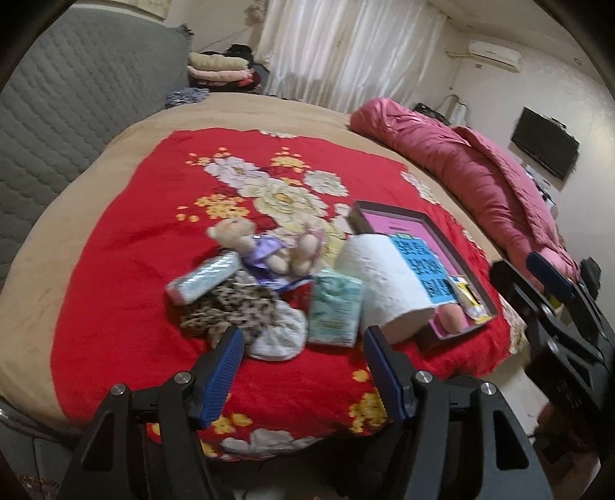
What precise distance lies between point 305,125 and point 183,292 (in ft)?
3.299

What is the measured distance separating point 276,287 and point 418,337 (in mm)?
201

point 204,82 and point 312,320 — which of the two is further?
point 204,82

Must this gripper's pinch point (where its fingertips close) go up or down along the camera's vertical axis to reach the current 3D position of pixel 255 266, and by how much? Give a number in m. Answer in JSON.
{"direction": "up", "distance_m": 0.038}

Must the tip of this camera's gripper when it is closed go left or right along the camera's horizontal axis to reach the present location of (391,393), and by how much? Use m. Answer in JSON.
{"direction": "right", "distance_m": 0.031}

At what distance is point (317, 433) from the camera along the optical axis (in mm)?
216

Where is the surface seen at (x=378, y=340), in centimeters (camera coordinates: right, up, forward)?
(3.3, -3.2, 10.0)

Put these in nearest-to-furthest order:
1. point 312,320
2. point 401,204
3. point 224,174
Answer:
point 312,320, point 224,174, point 401,204

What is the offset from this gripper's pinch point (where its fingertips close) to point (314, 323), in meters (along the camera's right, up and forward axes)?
(0.010, -0.023, 0.116)

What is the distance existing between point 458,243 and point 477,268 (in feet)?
0.268

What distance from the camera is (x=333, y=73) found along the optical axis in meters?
2.076

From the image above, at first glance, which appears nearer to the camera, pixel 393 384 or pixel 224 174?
pixel 393 384

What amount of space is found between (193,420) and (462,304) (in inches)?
17.33

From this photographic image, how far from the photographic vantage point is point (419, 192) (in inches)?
27.45

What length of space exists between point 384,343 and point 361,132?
130.3 centimetres

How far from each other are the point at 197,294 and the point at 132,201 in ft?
0.883

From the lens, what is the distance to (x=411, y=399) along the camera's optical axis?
0.065 metres

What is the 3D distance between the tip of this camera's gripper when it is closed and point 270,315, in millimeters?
77

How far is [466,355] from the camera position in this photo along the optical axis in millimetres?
282

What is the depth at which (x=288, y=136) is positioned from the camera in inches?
26.90

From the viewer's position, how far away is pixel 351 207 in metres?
0.488

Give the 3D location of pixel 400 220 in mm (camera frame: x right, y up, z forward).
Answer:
(215, 109, 497)

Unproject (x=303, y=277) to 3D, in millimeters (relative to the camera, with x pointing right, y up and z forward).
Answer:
(-2, -10, 278)

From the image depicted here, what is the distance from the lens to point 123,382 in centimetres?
15.6

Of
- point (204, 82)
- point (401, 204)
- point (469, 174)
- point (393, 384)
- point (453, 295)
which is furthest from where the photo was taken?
point (204, 82)

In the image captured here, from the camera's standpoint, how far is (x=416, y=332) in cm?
28.3
